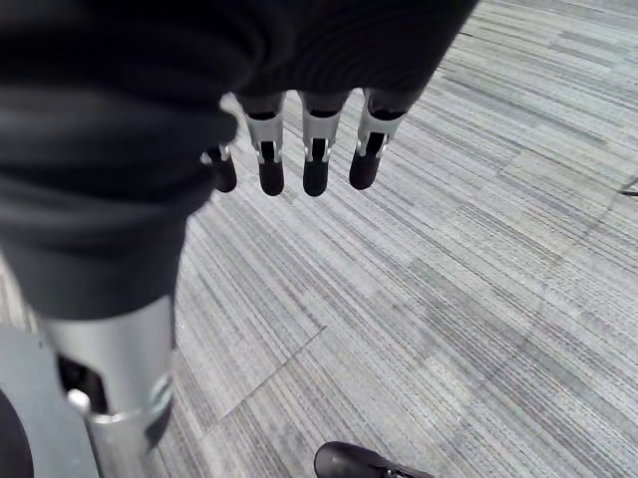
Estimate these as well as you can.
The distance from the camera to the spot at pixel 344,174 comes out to 612 mm.
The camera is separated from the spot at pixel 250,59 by 47 mm.
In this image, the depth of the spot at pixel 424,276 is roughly 494 mm.
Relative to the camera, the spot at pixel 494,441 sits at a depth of 391 mm.
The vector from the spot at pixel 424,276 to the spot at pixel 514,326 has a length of 137 mm.
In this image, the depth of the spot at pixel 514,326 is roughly 440 mm.
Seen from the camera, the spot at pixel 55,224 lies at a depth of 61 mm.
